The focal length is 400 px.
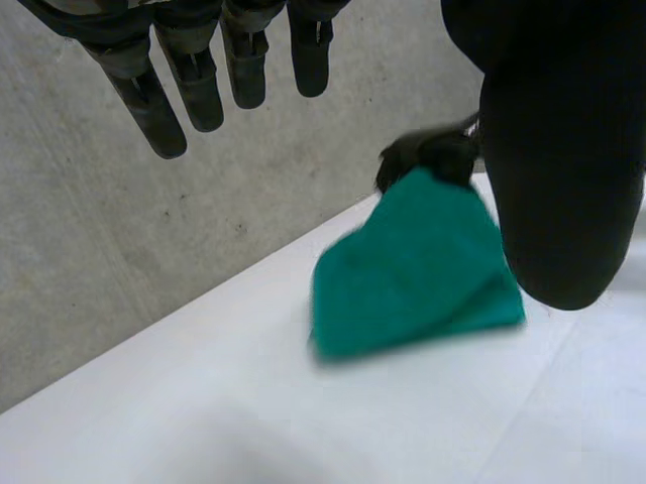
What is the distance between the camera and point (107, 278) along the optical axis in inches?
23.45

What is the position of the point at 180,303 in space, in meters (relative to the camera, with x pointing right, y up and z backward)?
(-0.244, -0.098, -0.670)

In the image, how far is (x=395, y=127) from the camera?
996mm

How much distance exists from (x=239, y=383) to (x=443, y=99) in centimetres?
100.3

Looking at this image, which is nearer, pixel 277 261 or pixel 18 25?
pixel 18 25

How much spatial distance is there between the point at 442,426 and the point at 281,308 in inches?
11.74

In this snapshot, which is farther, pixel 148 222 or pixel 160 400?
pixel 148 222

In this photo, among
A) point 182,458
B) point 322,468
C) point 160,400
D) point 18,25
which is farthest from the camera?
point 18,25

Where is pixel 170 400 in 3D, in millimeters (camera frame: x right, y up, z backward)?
(-165, -167, -422)

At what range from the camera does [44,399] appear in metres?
0.52

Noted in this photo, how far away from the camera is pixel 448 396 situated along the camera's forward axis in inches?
12.22

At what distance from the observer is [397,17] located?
97.2cm

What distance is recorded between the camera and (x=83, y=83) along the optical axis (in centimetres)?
55.7

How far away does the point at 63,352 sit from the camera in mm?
564

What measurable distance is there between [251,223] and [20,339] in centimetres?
39.0

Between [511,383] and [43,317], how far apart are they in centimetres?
58.7

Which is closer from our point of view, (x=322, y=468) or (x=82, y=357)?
(x=322, y=468)

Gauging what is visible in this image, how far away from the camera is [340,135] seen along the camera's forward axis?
2.885 ft

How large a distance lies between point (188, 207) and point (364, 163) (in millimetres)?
441

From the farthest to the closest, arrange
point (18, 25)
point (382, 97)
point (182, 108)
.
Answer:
point (382, 97), point (182, 108), point (18, 25)

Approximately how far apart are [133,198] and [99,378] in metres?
0.27

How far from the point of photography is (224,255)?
0.72 metres

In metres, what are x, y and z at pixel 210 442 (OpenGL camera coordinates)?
(-0.100, -0.173, -0.346)
